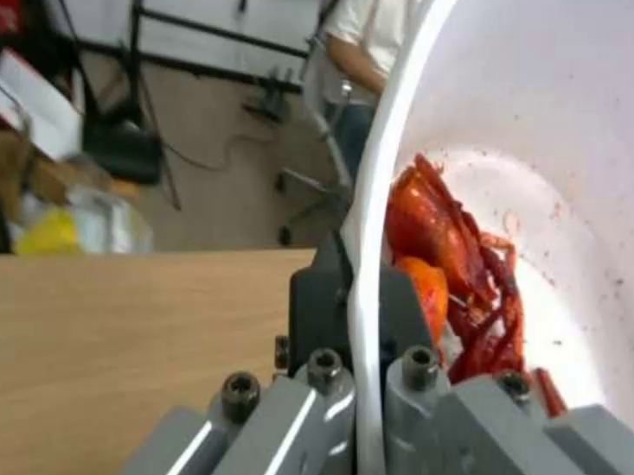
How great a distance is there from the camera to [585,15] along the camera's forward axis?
19.2cm

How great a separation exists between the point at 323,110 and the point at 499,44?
1.72 m

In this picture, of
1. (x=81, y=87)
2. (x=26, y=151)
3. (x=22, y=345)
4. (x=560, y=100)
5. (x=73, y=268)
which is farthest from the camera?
(x=81, y=87)

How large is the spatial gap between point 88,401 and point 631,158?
0.49 metres

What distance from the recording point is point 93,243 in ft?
4.57

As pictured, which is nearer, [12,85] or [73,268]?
[73,268]

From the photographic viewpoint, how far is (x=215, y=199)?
2095 millimetres

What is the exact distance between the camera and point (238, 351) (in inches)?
21.51

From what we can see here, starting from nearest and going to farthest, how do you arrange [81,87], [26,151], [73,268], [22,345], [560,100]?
[560,100], [22,345], [73,268], [26,151], [81,87]

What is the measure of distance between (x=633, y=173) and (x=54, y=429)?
1.625 feet

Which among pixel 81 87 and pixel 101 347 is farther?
pixel 81 87

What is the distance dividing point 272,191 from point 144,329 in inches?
72.72

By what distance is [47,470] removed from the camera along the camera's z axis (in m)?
0.38

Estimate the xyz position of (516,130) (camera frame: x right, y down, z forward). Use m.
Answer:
(0.106, -0.042, 0.225)

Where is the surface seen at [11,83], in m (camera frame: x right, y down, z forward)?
(-1.023, -0.389, 1.372)

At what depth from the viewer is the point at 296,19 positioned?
2833 mm

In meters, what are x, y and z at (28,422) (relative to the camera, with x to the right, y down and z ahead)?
(-0.285, 0.138, 0.396)

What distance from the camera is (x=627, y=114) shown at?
0.698 ft

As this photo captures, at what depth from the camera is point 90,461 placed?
1.305 ft

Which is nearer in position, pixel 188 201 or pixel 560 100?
pixel 560 100

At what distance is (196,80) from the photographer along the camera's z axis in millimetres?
2719

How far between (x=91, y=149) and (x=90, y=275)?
1370mm

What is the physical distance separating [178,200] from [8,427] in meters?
1.64
